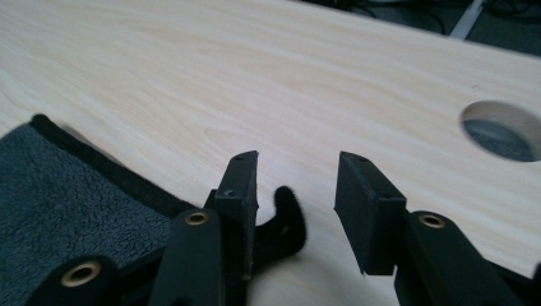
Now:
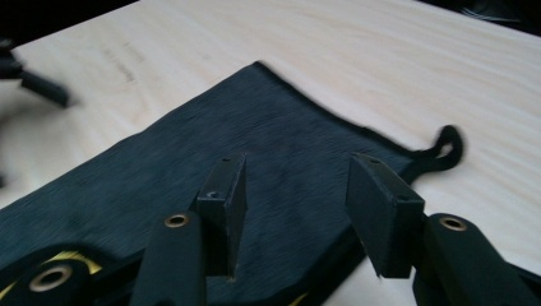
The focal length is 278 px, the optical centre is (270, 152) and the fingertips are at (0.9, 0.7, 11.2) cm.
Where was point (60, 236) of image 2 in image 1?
out of view
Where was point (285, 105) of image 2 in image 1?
[69, 182]
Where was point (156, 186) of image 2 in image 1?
out of view
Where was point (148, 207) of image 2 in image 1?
out of view
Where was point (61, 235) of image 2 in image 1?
out of view
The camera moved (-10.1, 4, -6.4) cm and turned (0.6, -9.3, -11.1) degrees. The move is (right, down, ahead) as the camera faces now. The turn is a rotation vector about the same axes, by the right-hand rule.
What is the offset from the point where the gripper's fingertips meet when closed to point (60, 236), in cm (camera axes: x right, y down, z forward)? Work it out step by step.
Match in image 1: out of view, so can't triangulate
Depth ≈ 18.2 cm
Right of the camera ≈ -13.9 cm
Down from the camera ≈ 5.5 cm
Offset = (right, down, depth) - fingertips = (-13.9, 5.5, 18.2) - (0.9, 0.7, 11.2) = (-14.8, 4.8, 7.0) cm
Between the fingers? no
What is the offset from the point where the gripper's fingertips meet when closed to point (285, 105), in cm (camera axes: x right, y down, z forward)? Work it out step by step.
Match in image 1: (69, 182)
Lens distortion: small
With the camera's turn undone = (69, 182) rotated by (-0.6, 9.3, 11.1) degrees = (129, 150)
Disparity in x = 129 - 285 = -156 px
Pixels from centre = 129 - 270 = -141 px
Depth = (focal length × move right - pixels from centre × move ahead) / disparity = (278 × (-10.1) - (-141) × (-6.4)) / (-156) = (-2807.8 - 902.4) / (-156) = -3710.2 / (-156) = 23.8 cm
Right of the camera = (x - centre x) × depth / focal length = (285 - 270) × 23.8 / 278 = 1.3 cm
Down from the camera = (y - centre y) × depth / focal length = (105 - 152) × 23.8 / 278 = -4.0 cm
Offset = (right, down, depth) - fingertips = (1.3, -4.0, 23.8) - (0.9, 0.7, 11.2) = (0.4, -4.7, 12.6) cm
Between the fingers? no
